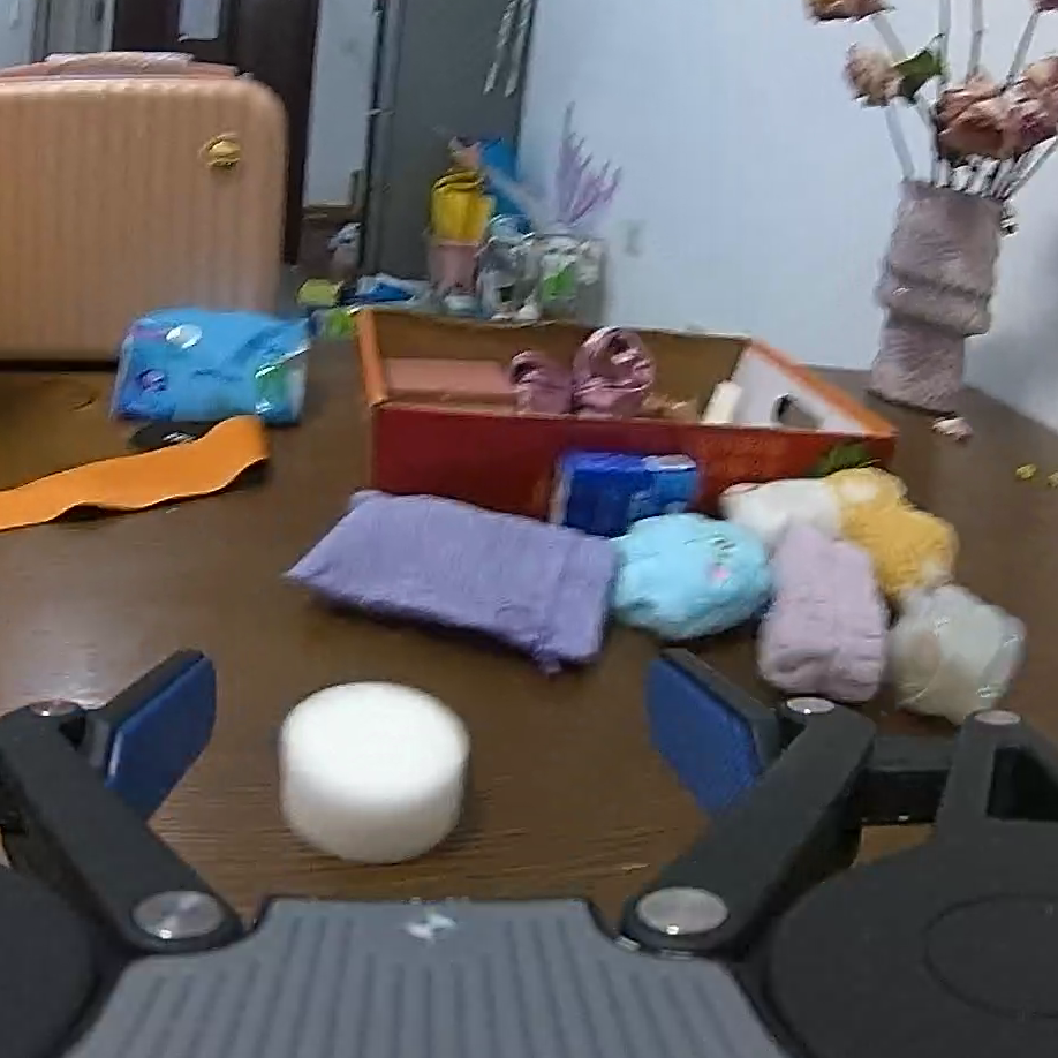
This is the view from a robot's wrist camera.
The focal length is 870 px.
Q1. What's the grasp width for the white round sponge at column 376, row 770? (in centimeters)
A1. About 5.8 cm, judging by the image.

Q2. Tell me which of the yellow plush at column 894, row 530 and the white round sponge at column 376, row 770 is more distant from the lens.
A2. The farther one is the yellow plush.

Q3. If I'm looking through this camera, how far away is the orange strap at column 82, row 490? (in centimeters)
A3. 45.2 cm.

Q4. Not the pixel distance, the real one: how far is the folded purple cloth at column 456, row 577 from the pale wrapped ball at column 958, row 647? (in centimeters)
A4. Close to 21.9 cm.

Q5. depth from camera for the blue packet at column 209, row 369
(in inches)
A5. I'd say 22.1 in.

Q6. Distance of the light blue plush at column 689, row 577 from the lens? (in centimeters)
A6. About 37.4 cm from the camera.

